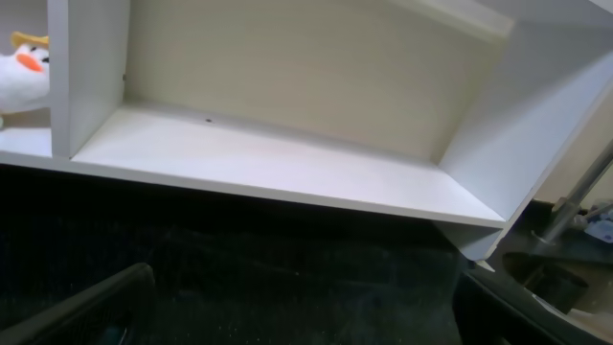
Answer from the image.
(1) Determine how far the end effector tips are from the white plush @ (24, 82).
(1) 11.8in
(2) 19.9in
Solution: 1
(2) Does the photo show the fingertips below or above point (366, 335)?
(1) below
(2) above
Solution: 2
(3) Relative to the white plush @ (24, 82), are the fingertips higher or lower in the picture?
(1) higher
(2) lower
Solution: 2
